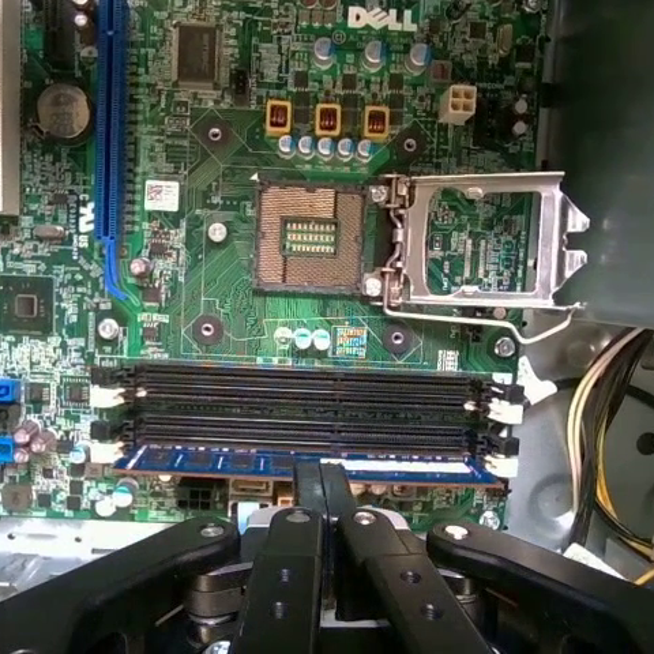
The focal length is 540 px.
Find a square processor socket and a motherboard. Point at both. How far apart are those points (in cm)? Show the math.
Square processor socket: at (311, 224), depth ≈ 20.8 cm
Motherboard: at (150, 230), depth ≈ 20.8 cm
Gap across the image ≈ 6.2 cm
Depth gap = 20.8 - 20.8 = 0.0 cm
Straight-line distance = √(gap across the image² + depth gap²) = √(6.2² + 0.0²) = 6.2 cm
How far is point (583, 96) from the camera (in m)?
0.193
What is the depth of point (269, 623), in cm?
7.6
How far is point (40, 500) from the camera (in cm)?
21.7
